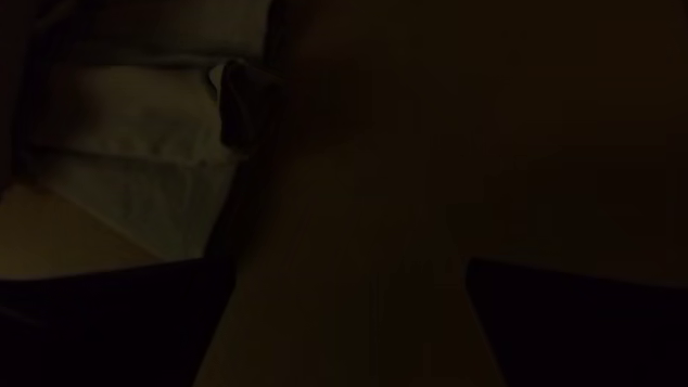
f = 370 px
The real-world distance between pixel 336,309 and the t-shirt near 127,110 is approximately 16.9 centimeters.
The range from the camera to the t-shirt near 127,110 is 19.7 centimeters.
The estimated depth of pixel 134,77 from the camera is 19.3 centimeters.
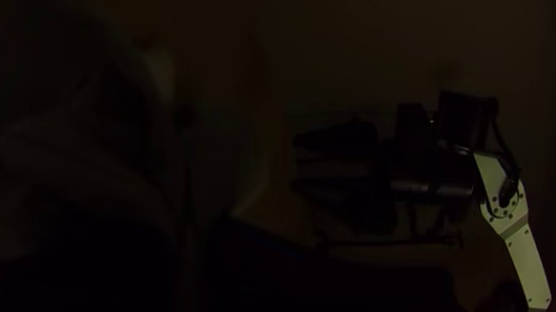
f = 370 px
The real-world distance between pixel 438,214 and pixel 423,223 is approximately 2.1 centimeters.
The range from the camera to pixel 423,223 is 40.1 centimeters.
The estimated depth of pixel 481,147 from the camera is 35.7 centimeters.
